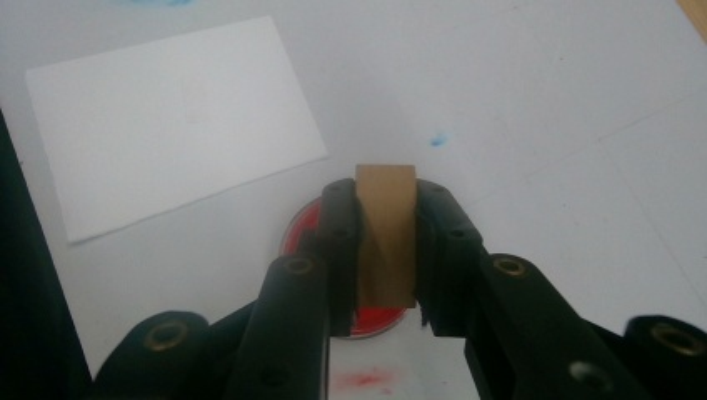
Of the small tan wooden block at (384, 219) and pixel (552, 17), the more distant from the viewpoint is pixel (552, 17).
Of pixel (205, 277) and pixel (379, 110), the more distant from the viewpoint is pixel (379, 110).
Of the paper at (174, 117) and pixel (647, 40), the more distant from the viewpoint is pixel (647, 40).
Of pixel (164, 220) and pixel (482, 49), the more distant from the viewpoint is pixel (482, 49).
